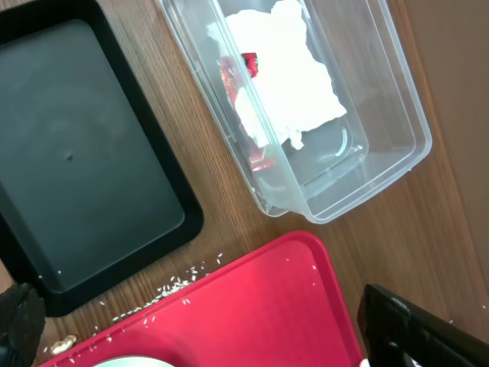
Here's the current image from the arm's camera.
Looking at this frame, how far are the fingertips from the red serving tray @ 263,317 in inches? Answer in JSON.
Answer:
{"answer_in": 14.1}
